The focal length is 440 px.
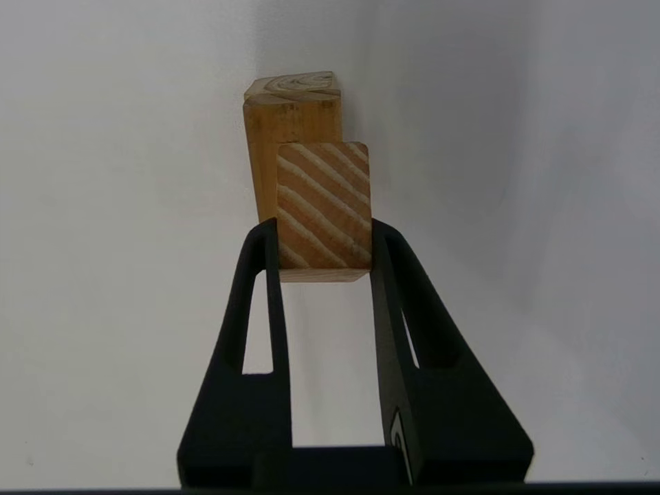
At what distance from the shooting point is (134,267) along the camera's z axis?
0.216m

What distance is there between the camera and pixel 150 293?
0.224 m

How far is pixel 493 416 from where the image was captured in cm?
7.3

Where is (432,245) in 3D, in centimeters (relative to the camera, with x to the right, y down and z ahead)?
(4.5, -0.1, 20.4)

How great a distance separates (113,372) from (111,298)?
0.059 metres

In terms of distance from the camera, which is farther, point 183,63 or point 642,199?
point 642,199

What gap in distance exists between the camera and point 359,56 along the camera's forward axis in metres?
0.164

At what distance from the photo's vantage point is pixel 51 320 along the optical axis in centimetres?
23.7

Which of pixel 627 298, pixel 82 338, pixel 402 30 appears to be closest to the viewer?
pixel 402 30

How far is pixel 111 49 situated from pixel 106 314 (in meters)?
0.138

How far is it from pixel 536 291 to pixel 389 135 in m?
0.106

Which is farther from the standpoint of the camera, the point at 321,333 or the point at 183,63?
the point at 321,333

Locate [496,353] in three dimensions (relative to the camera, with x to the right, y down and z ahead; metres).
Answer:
(0.087, 0.056, 0.239)

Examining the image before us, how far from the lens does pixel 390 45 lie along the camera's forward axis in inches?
6.37

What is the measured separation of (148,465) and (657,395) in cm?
32.2

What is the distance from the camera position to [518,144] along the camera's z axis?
0.590 feet

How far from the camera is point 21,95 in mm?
172

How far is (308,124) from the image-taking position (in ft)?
0.424

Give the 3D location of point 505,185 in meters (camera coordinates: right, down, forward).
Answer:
(0.072, -0.025, 0.189)

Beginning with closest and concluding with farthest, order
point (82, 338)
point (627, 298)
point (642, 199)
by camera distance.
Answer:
point (642, 199) → point (627, 298) → point (82, 338)

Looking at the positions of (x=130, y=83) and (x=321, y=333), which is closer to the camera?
(x=130, y=83)

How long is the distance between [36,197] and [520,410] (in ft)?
0.922

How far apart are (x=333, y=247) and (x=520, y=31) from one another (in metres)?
0.108
